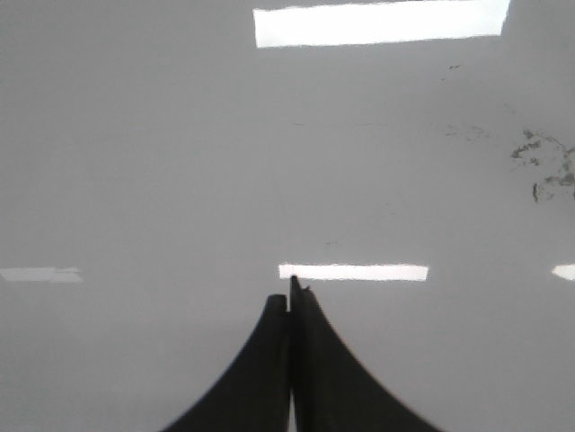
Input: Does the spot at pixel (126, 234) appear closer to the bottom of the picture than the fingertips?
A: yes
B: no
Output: B
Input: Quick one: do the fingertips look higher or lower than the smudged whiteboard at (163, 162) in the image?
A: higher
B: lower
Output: B
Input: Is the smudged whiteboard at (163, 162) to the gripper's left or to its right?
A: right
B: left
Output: B
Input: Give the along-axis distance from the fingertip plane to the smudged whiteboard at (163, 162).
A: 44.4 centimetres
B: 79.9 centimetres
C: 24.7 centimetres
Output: C
